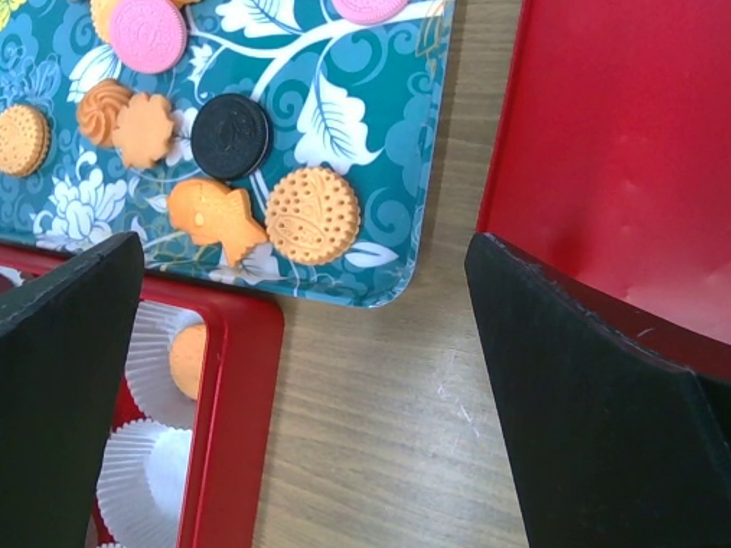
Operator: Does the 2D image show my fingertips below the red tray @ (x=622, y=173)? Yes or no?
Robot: Yes
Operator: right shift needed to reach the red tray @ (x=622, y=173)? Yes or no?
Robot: Yes
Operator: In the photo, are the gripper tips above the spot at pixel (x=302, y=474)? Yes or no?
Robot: Yes
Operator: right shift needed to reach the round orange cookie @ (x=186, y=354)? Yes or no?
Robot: No
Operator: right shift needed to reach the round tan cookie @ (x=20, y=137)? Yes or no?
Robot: No
